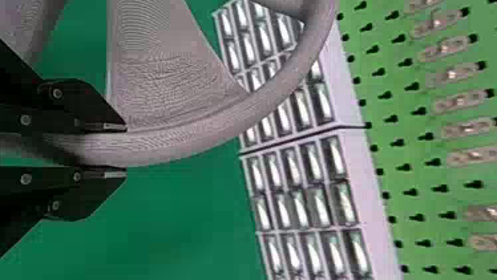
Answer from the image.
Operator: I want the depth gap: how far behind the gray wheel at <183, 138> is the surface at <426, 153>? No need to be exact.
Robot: 16 inches
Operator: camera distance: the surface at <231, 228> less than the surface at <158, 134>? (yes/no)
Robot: No
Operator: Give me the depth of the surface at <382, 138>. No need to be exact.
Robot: 23 inches
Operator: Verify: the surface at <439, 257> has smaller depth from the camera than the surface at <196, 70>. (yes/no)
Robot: No
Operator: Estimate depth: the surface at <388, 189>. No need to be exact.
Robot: 23 inches
